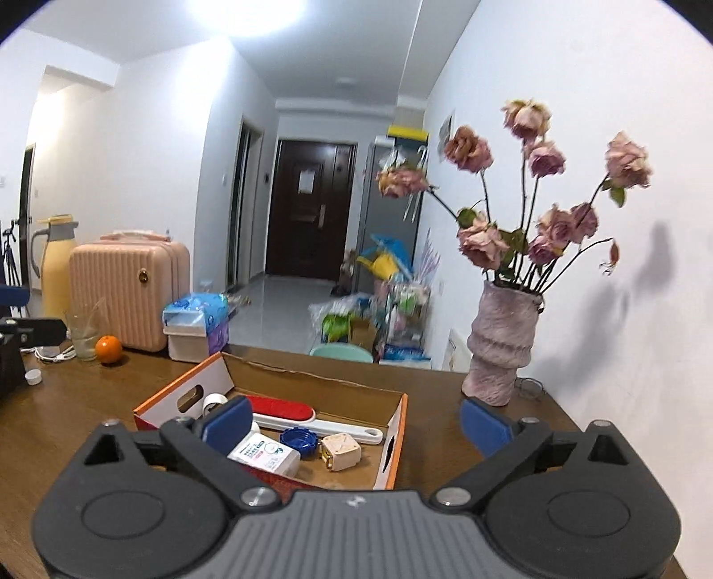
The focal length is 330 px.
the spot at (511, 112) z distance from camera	381 mm
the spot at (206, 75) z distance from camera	2137 mm
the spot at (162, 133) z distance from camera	2278 mm
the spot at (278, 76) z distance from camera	3086 mm
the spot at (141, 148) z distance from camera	2302 mm
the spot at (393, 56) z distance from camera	2401 mm
